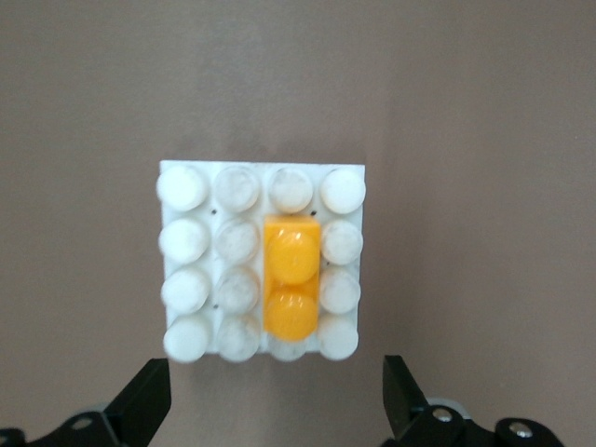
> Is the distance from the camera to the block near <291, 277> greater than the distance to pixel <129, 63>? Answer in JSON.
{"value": false}
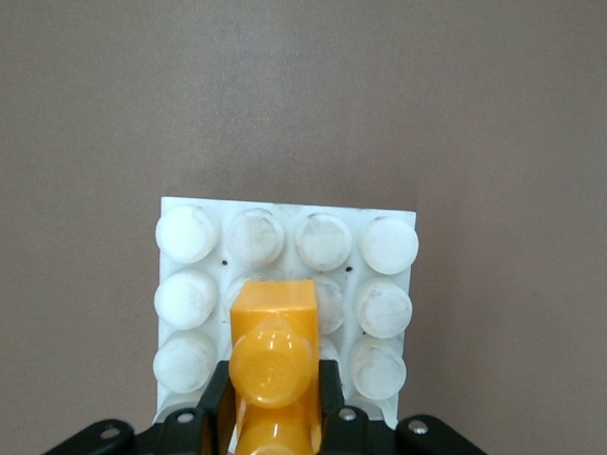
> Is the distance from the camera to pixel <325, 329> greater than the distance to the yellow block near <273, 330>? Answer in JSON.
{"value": true}
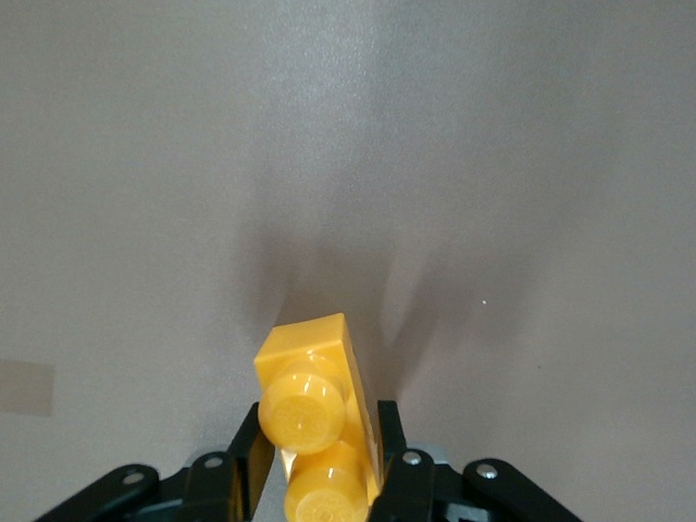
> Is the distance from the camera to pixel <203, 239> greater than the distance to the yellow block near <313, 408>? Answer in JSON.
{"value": true}
